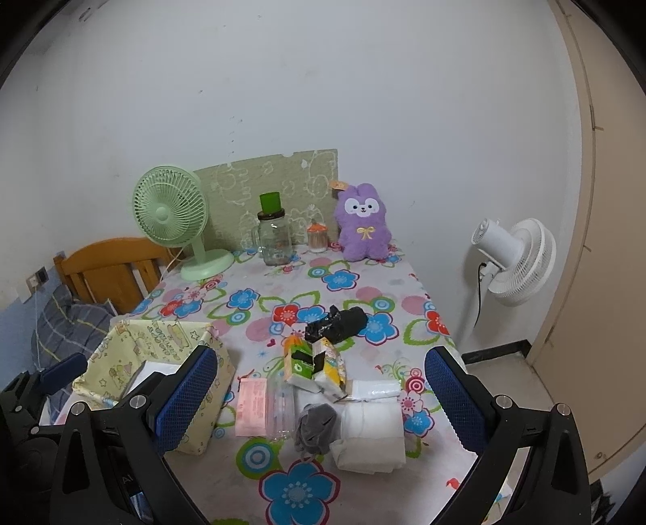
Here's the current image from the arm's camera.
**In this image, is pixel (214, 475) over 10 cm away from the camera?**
yes

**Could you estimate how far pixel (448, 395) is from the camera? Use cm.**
Approximately 8.4 cm.

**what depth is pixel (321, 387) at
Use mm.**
Roughly 275 mm from the viewpoint.

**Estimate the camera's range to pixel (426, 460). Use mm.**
202 mm or so.

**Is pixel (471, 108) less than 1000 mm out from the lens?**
yes

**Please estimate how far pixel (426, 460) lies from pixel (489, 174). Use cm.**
Straight line: 83.4 cm.

